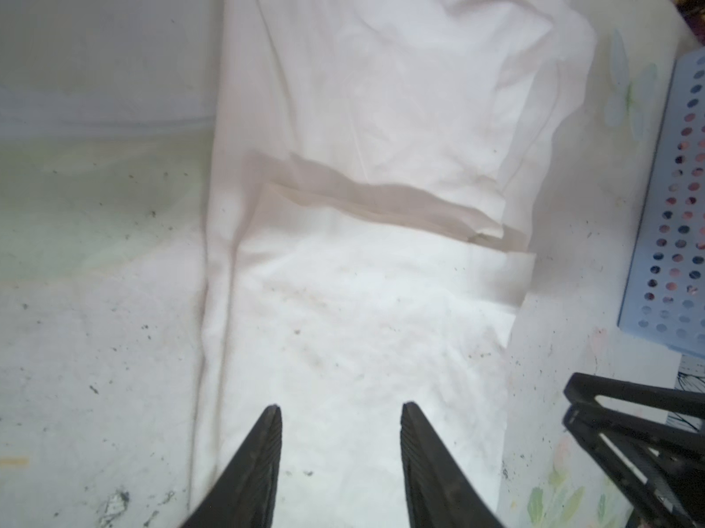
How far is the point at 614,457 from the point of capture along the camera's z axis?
0.537 ft

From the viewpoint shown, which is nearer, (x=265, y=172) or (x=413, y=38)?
(x=265, y=172)

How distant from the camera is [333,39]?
0.163 m

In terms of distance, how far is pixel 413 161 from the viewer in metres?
0.196

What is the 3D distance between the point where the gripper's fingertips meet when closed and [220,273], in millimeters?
98

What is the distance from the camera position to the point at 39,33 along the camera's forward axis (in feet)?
0.366

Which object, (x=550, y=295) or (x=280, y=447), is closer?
(x=280, y=447)

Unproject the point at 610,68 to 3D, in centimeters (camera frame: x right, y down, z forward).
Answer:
(25.4, -18.1, 29.7)

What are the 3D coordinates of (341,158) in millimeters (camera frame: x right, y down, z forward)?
(-7, -59, 174)

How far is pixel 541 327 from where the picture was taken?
302 mm

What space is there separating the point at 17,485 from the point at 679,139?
1.986ft

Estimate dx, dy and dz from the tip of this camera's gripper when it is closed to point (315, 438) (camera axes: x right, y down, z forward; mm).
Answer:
(-20, 56, 97)

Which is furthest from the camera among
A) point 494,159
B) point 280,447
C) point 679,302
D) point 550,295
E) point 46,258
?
point 679,302

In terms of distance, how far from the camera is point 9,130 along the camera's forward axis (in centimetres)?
11.2

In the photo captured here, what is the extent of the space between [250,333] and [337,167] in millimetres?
101

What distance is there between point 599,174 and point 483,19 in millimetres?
208

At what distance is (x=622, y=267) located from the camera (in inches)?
14.37

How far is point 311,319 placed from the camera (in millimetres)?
177

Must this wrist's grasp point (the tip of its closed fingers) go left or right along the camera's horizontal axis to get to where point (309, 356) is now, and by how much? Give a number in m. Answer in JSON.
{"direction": "left", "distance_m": 0.022}

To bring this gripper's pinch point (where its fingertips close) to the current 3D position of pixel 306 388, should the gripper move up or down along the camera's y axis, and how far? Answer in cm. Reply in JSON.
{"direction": "down", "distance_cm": 2.3}

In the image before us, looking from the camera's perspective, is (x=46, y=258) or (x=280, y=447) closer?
(x=280, y=447)

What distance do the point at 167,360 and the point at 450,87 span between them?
23.3cm

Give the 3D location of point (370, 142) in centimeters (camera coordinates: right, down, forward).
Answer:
(1.1, -7.0, 18.1)

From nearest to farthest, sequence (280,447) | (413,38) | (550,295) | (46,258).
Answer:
(280,447), (46,258), (413,38), (550,295)

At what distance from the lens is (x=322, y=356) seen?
7.23 inches

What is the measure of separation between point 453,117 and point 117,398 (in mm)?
251

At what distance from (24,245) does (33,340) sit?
0.126 ft
